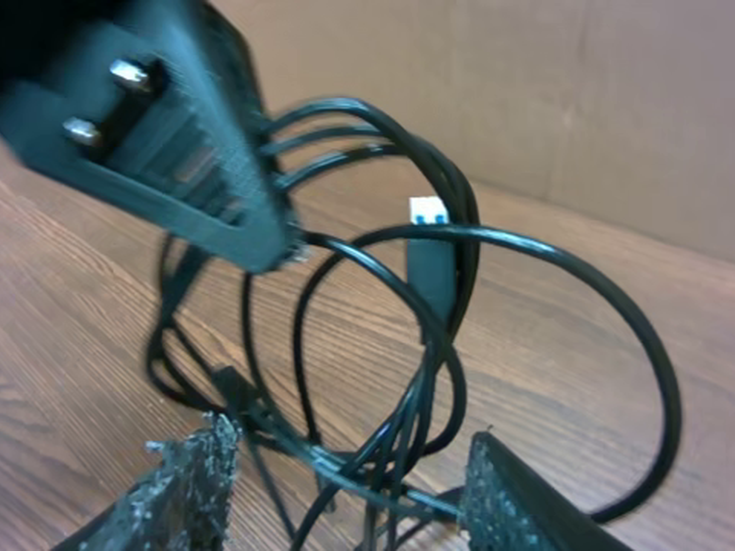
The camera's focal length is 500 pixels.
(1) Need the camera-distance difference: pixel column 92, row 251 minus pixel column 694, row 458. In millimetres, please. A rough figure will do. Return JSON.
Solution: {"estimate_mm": 232}
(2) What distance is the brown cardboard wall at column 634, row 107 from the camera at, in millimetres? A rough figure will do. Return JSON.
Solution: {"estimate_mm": 499}
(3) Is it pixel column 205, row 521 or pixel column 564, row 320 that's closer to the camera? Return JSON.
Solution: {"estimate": "pixel column 205, row 521"}
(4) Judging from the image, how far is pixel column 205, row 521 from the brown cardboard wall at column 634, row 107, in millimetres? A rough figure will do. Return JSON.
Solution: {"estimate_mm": 553}
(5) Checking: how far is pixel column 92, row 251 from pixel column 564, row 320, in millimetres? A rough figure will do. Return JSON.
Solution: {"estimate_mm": 559}
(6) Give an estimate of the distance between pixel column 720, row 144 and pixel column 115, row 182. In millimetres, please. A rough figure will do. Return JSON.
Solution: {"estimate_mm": 531}
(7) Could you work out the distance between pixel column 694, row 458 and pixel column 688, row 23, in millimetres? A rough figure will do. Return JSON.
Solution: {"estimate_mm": 364}
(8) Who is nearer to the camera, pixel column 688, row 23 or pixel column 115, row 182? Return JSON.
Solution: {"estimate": "pixel column 115, row 182"}
